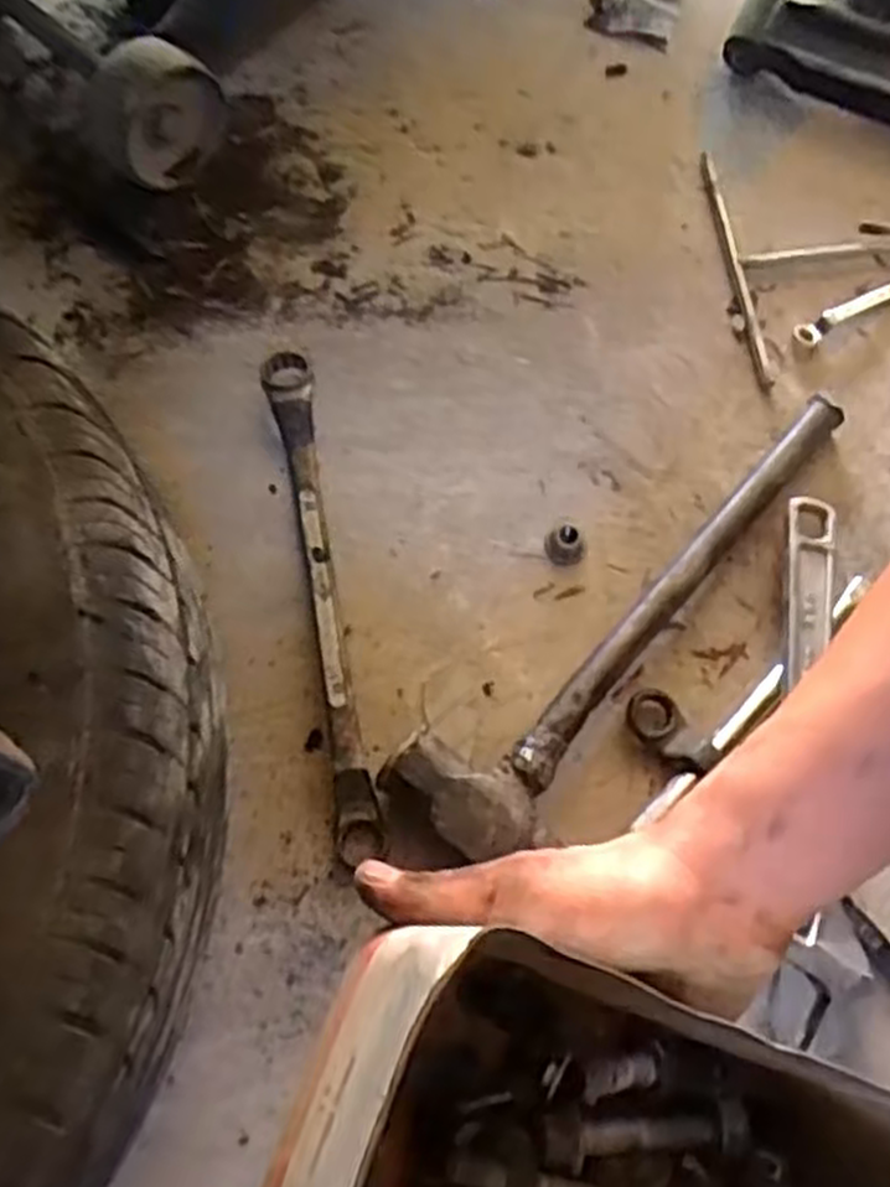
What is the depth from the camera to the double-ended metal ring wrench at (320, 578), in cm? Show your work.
Opposite edges: (281, 351), (363, 860)
Real span across the view ~ 28.9 cm
Span in the image = sqrt((363 - 281)**2 + (860 - 351)**2) = 516 px
Focal length ~ 980 px
Depth = focal length * real span / span in the image = 980 * 28.9 / 516 = 54.9 cm
